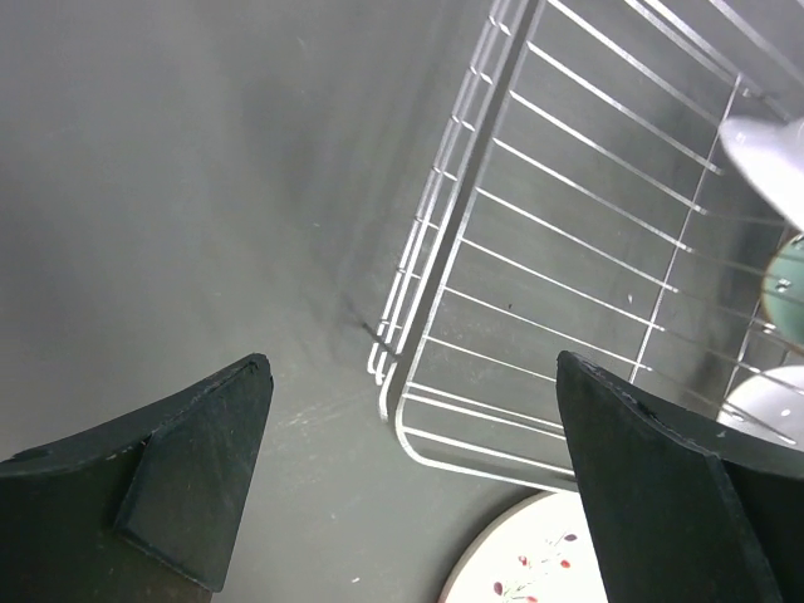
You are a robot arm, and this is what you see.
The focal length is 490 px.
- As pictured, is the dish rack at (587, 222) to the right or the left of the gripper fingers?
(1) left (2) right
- 2
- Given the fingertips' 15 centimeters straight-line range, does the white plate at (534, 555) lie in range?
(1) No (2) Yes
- 1
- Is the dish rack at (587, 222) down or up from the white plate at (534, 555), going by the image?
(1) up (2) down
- 1
